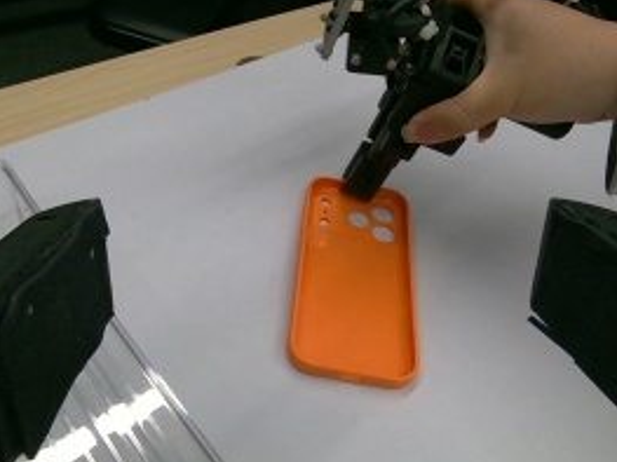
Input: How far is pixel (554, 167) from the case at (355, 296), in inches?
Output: 10.2 in
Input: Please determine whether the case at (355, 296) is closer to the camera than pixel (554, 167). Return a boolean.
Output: true
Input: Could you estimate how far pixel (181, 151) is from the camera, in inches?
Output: 15.2 in
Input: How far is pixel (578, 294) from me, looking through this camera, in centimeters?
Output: 9.1 cm
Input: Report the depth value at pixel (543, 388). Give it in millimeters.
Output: 306 mm
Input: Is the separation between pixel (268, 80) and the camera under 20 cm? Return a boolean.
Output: false
